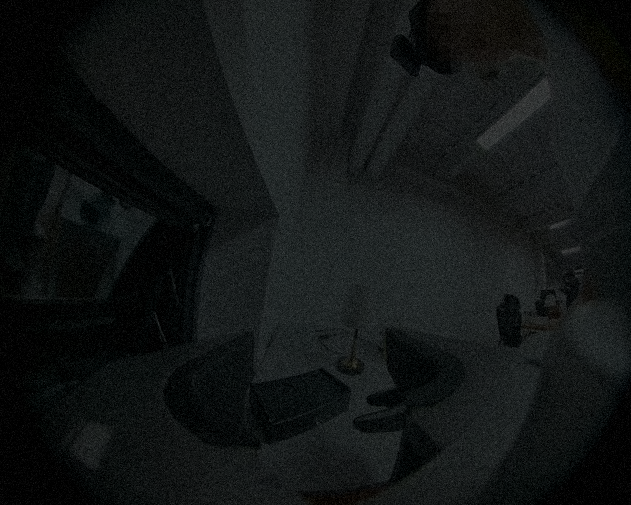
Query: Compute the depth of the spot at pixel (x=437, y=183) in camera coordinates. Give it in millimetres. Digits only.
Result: 1662
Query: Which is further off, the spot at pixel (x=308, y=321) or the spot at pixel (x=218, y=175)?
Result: spot at pixel (x=308, y=321)
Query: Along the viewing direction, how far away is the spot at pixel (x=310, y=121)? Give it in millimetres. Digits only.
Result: 909
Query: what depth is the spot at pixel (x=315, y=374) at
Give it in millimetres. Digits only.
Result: 392
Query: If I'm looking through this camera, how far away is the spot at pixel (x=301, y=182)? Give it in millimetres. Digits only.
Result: 1046
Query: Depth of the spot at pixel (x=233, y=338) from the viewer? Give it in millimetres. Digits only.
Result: 73
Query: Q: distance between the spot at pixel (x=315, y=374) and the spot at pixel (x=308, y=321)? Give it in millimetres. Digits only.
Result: 699
